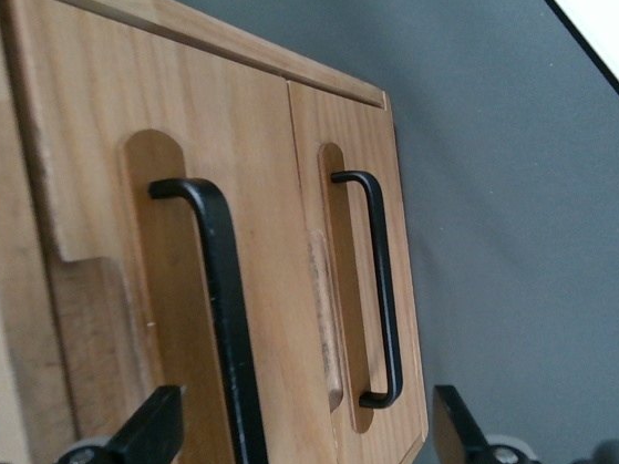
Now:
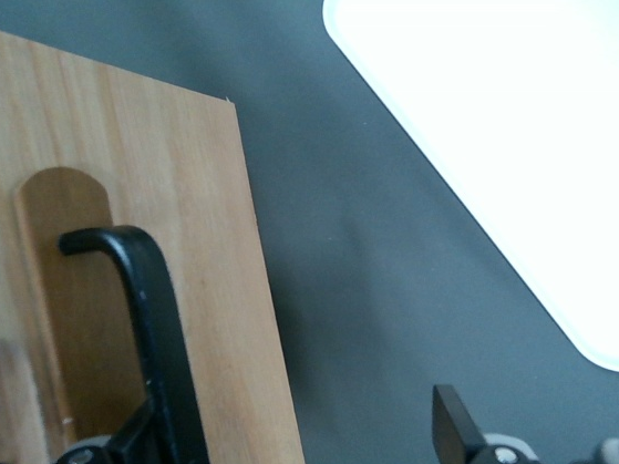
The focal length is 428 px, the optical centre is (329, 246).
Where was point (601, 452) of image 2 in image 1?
on the gripper
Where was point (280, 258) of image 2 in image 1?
[428, 211]
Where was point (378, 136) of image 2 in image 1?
[567, 78]
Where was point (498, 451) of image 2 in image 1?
on the gripper
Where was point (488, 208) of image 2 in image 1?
out of view
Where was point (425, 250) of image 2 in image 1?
[612, 207]
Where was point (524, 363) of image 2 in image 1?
out of view
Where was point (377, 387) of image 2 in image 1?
[530, 352]
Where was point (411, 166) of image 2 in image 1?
[606, 112]
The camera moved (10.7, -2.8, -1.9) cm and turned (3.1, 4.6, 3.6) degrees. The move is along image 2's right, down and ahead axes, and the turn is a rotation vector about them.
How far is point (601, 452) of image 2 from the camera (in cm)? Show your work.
Match in image 1: it moves with the camera, so can't triangulate
Depth by eye: about 8.9 cm
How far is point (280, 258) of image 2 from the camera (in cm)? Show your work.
Match in image 1: (428, 211)
Lens distortion: small
With the camera's turn undone = (428, 211) rotated by (-3.1, -4.6, -3.6) degrees = (391, 230)
Shift in x = 391 - 280 = 111 px
Pixels from centre = 391 - 329 = 62 px
Depth = (focal length * move right - pixels from centre * move ahead) / shift = (428 * 10.7 - 62 * (-1.9)) / 111 = (4579.6 - (-117.8)) / 111 = 4697.4 / 111 = 42.3 cm
